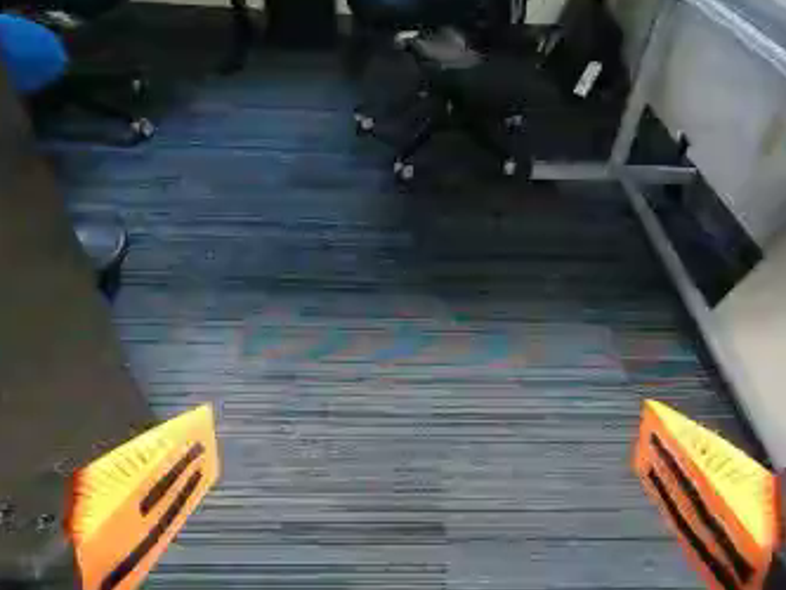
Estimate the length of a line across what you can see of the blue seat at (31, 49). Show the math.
Physical size ≈ 15.3 cm
Edges: (16, 14), (47, 85)
Size in pixels = √((47 - 16)² + (85 - 14)²) = 77 px
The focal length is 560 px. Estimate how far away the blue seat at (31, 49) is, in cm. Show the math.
Distance from the camera = focal length × physical size / size in pixels = 560 × 15.3 / 77 = 111.3 cm
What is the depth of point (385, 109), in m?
2.218
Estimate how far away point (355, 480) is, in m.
1.091
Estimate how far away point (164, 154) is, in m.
1.892
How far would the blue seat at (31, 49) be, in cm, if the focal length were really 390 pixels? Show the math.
Distance from the camera = focal length × physical size / size in pixels = 390 × 15.3 / 77 = 77.5 cm
